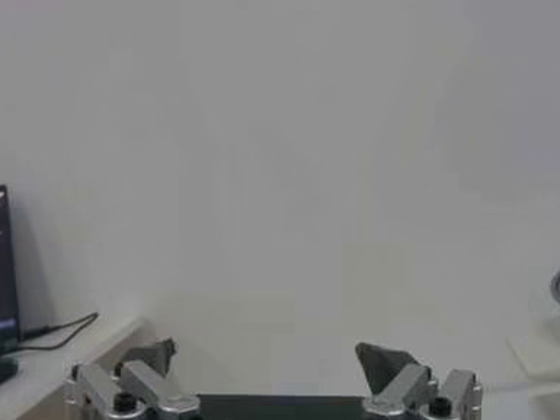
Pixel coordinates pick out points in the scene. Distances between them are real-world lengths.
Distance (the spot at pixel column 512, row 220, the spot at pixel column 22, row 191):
74 centimeters
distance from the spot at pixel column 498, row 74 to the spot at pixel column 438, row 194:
17 centimeters
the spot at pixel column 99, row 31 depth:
72 centimeters
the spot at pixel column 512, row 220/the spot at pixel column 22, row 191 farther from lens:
the spot at pixel column 22, row 191
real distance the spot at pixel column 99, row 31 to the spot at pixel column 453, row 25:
51 centimeters
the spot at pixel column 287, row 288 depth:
70 centimeters
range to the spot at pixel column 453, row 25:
65 centimeters
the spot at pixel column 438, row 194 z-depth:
66 centimeters
